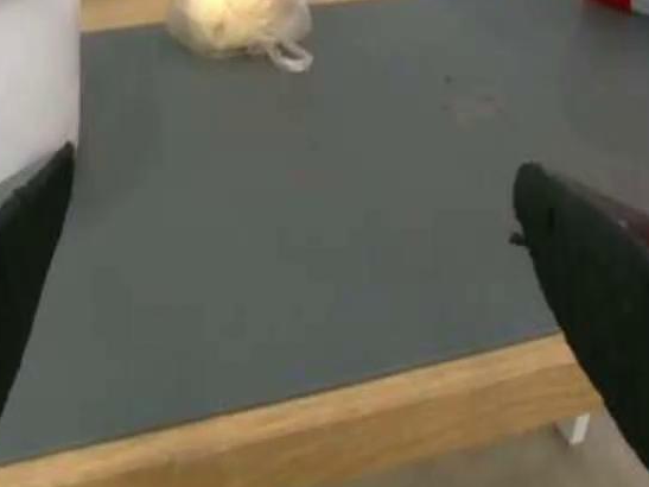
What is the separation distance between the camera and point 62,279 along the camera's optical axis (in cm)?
23.8

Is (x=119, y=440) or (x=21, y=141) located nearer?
(x=119, y=440)

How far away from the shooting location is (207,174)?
30.9 cm

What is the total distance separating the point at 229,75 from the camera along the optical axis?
1.365ft

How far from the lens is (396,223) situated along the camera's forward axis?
0.916ft

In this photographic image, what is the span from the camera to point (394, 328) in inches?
8.94

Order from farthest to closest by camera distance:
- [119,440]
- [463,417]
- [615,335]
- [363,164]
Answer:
[363,164] > [463,417] > [119,440] > [615,335]

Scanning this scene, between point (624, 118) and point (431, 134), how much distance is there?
0.12 meters

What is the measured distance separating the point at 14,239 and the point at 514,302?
194 mm

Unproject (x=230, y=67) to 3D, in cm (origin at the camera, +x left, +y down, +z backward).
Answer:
(7.2, -10.2, -43.4)

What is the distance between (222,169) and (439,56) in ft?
0.69

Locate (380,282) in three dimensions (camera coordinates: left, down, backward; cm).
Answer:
(-2.2, 1.1, -24.7)

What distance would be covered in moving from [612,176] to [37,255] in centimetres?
29.4

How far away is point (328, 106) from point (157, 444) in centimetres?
23.2

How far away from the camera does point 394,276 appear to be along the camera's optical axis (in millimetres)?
250

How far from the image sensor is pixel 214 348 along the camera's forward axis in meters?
0.21

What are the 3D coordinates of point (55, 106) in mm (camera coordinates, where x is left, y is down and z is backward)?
(134, -51, -272)

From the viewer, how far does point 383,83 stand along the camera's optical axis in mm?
410

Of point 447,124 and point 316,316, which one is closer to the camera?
point 316,316

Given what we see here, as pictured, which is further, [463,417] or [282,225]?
[282,225]

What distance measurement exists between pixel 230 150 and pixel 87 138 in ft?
0.30

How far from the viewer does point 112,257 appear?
252 mm

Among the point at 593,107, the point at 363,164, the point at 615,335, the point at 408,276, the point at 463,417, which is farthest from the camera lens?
the point at 593,107
